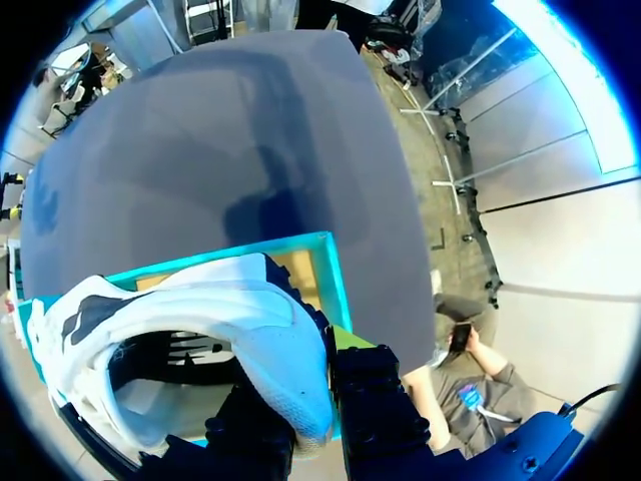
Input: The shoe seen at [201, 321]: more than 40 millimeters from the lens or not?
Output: yes
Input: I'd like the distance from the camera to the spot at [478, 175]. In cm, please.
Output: I'd say 107.7 centimeters.
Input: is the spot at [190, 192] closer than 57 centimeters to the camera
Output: yes
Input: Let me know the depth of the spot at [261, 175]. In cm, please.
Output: About 35.7 centimeters.
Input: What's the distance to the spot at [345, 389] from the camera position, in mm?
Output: 66 millimeters.
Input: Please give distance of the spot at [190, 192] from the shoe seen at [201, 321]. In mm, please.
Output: Just about 337 millimeters.
